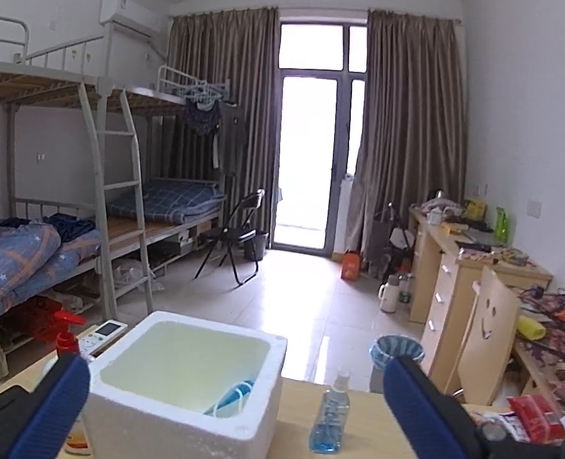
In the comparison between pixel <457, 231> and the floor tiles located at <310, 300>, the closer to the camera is pixel <457, 231>.
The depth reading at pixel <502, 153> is 2.24 meters.
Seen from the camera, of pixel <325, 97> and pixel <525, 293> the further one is pixel <325, 97>.
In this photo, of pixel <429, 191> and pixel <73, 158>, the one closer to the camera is pixel <73, 158>.
